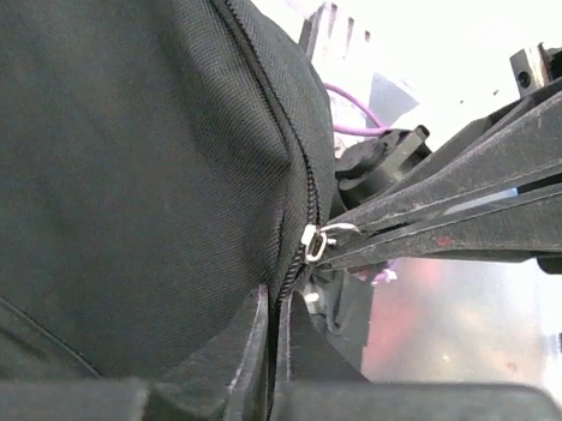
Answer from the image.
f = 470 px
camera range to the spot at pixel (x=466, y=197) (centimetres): 12
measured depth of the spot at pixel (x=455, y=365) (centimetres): 52
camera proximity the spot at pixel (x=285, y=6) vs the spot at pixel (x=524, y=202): spot at pixel (x=524, y=202)
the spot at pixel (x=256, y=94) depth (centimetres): 15
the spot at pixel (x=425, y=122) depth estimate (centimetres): 36
